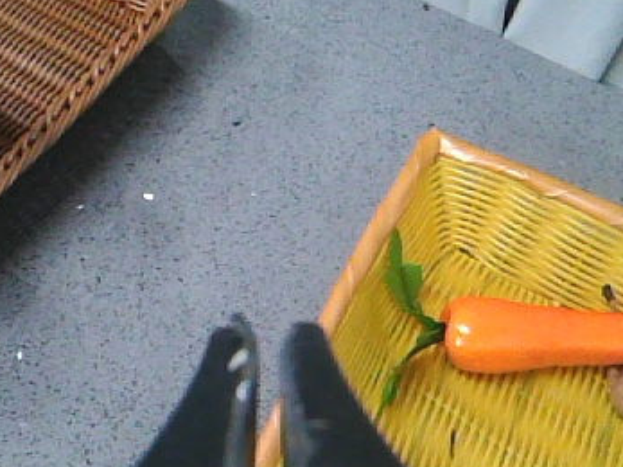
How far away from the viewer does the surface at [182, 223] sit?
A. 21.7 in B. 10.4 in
A
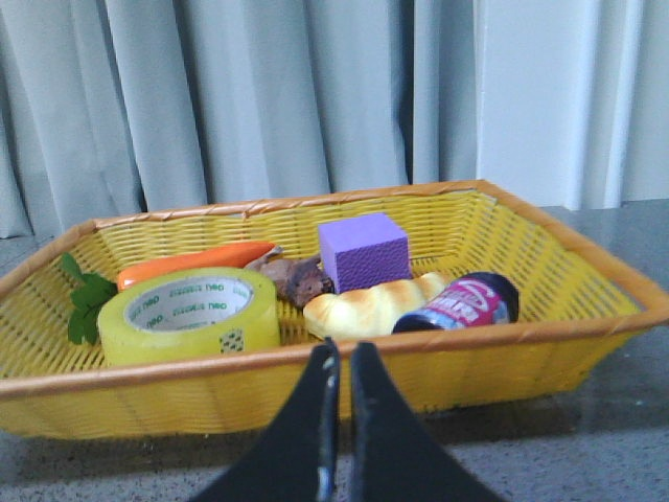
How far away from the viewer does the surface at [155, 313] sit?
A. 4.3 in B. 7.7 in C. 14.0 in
C
